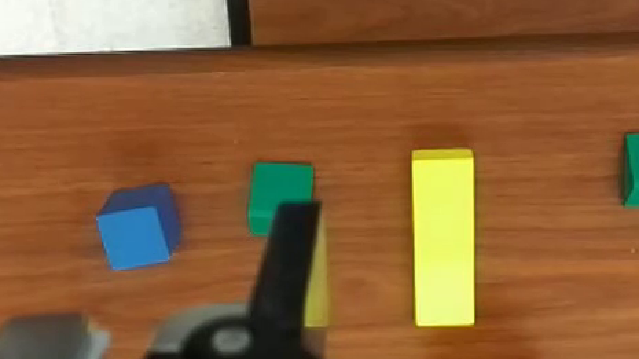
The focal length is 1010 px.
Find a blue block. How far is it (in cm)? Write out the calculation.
Location: (135, 219)
Edges: (100, 234), (178, 218)
Size in pixels = √((178 - 100)² + (234 - 218)²) = 80 px
Actual size ≈ 3.6 cm
Distance = focal length × actual size / size in pixels = 1010 × 3.6 / 80 = 45.5 cm
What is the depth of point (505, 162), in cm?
50.0
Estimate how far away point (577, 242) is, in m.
0.516
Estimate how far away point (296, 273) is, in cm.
12.8
